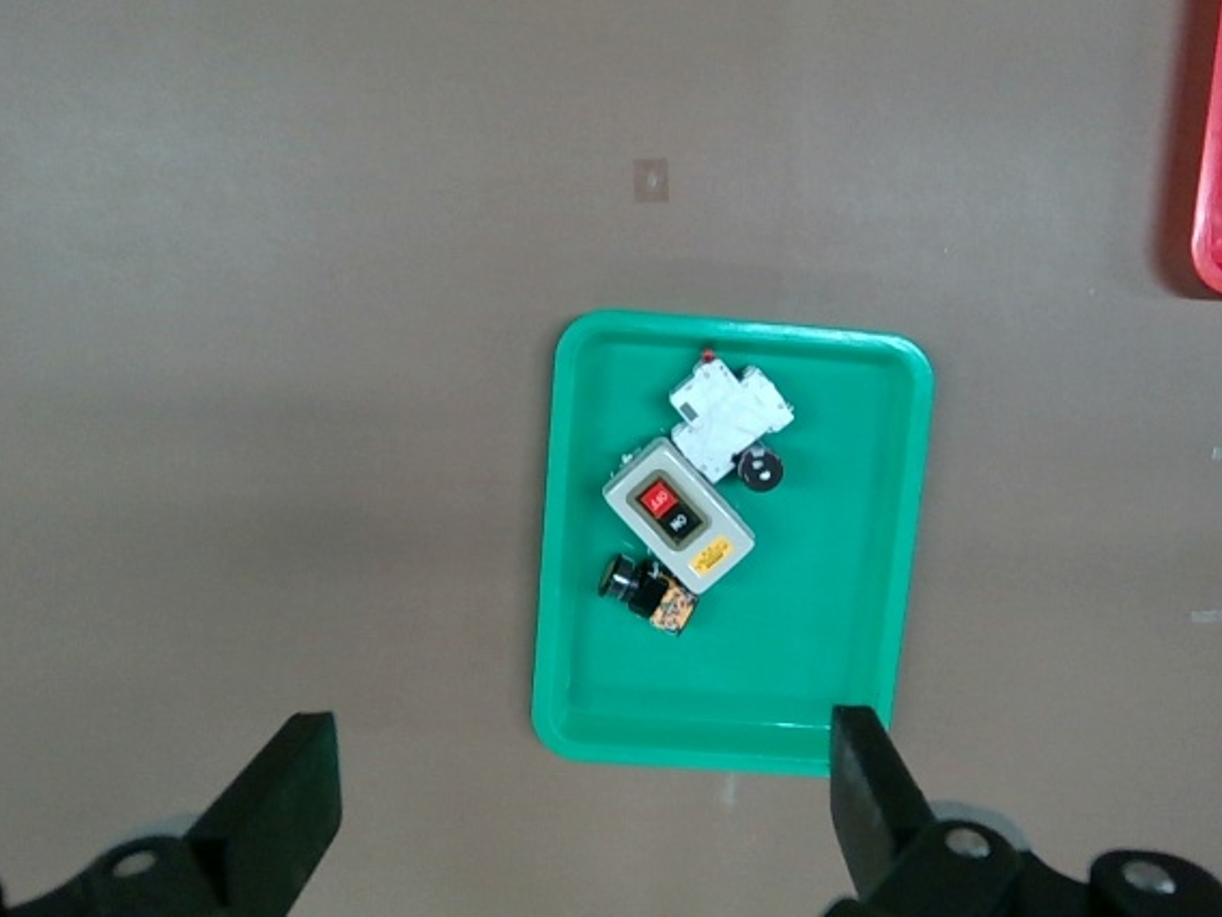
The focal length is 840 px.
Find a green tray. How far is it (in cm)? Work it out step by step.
Pixel: (790, 638)
Opposite edges: (713, 767), (748, 323)
Apparent span = √((748 - 713)² + (767 - 323)²) = 445 px
Physical span ≈ 32.8 cm
Depth = focal length · physical span / apparent span = 840 · 32.8 / 445 = 61.9 cm
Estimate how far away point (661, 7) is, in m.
0.566
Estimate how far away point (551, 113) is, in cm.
57.6
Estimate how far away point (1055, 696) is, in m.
0.644
